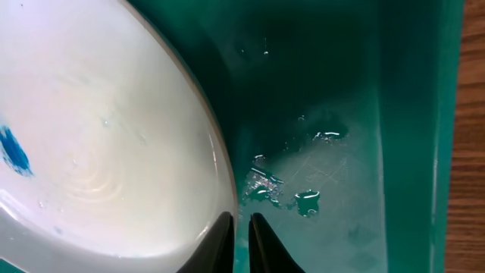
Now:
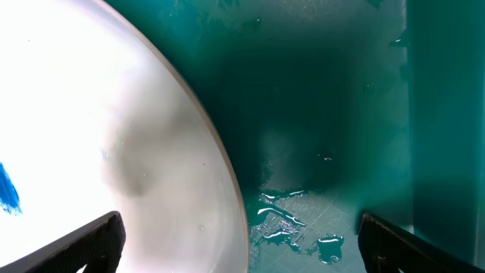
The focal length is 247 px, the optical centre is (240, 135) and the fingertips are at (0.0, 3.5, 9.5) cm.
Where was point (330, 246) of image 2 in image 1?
[308, 201]
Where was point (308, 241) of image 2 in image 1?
[287, 197]
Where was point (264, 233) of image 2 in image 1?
[246, 190]
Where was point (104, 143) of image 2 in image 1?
[102, 111]
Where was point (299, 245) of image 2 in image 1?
[279, 201]
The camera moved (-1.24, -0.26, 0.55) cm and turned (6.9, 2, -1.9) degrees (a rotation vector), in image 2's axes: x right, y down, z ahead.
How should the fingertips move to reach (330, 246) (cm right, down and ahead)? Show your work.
Same point in image 1: (308, 201)
Lens distortion: small
With the camera's turn undone = (308, 201) rotated by (-6.9, -2, 1.9) degrees = (299, 236)
Shift in x = 299 − 330 = -31 px
Pixels from centre = 299 − 240 = 59 px
Depth = (focal length × move right − pixels from centre × move ahead) / shift = (247 × (-1.24) − 59 × 0.55) / (-31) = (-306.28 − 32.45) / (-31) = -338.73 / (-31) = 10.9 cm
Right of the camera = (x − centre x) × depth / focal length = (330 − 240) × 10.9 / 247 = 4.0 cm
Down from the camera = (y − centre y) × depth / focal length = (246 − 135) × 10.9 / 247 = 4.9 cm
From the fingertips = (right, down, depth) − fingertips = (4.0, 4.9, 10.9) − (0.0, 3.5, 9.5) = (4.0, 1.4, 1.4) cm
Would the fingertips close on that exact spot? no
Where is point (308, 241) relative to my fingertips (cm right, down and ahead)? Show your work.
Same point in image 1: (287, 197)
Lens distortion: small
With the camera's turn undone = (287, 197) rotated by (-6.9, -2, 1.9) degrees = (277, 231)
Shift in x = 277 − 308 = -31 px
Pixels from centre = 277 − 240 = 37 px
Depth = (focal length × move right − pixels from centre × move ahead) / shift = (247 × (-1.24) − 37 × 0.55) / (-31) = (-306.28 − 20.35) / (-31) = -326.63 / (-31) = 10.5 cm
Right of the camera = (x − centre x) × depth / focal length = (308 − 240) × 10.5 / 247 = 2.9 cm
Down from the camera = (y − centre y) × depth / focal length = (241 − 135) × 10.5 / 247 = 4.5 cm
From the fingertips = (right, down, depth) − fingertips = (2.9, 4.5, 10.5) − (0.0, 3.5, 9.5) = (2.9, 1.0, 1.0) cm
Would the fingertips close on that exact spot? maybe
